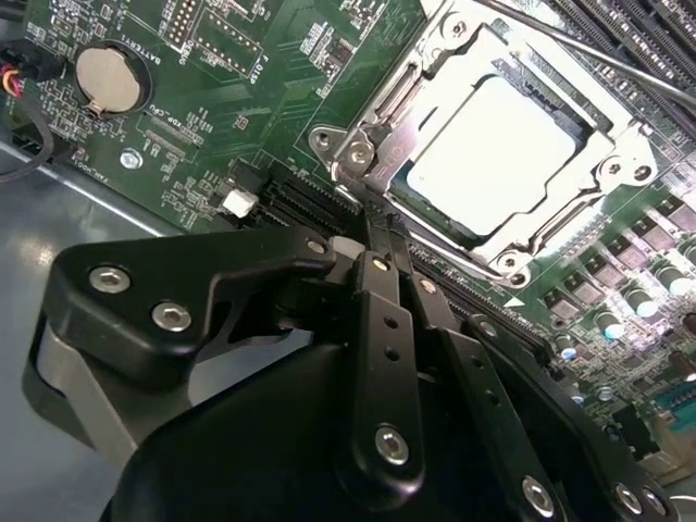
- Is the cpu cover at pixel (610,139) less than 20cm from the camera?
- yes
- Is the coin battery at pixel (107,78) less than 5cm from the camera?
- no
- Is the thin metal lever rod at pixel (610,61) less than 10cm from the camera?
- no
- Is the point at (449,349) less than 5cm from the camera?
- no
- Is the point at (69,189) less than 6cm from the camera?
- no
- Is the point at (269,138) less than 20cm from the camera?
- yes
